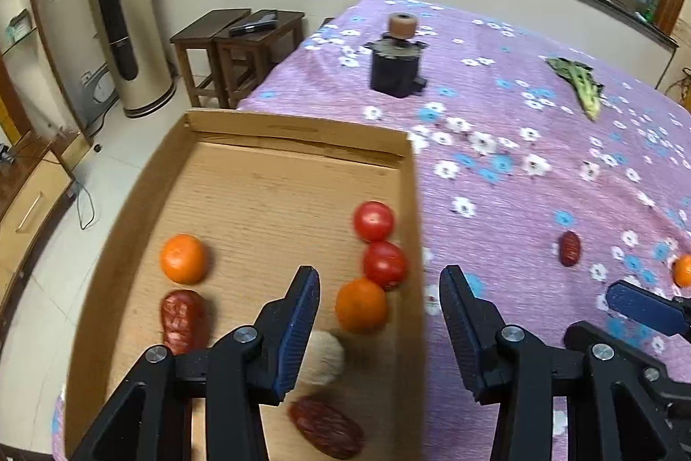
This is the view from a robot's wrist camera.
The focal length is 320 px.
The span of the orange at 361,309 from edge to edge is 30 mm.
In camera coordinates, the cardboard tray has a depth of 242 mm.
Weighing the green vegetable at 574,72 against the red date at 336,435 for camera distance, the nearer is the red date.
